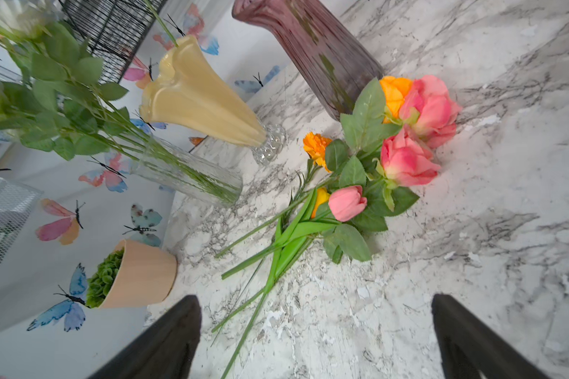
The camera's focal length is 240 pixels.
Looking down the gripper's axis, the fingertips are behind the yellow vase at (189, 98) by 29.7 cm.
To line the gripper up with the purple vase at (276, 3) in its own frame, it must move 12.2 cm up.
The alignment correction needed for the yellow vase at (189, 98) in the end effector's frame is 17.9 cm left and 2.3 cm up.
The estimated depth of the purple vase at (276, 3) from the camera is 24.3 cm.
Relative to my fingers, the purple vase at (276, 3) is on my left.
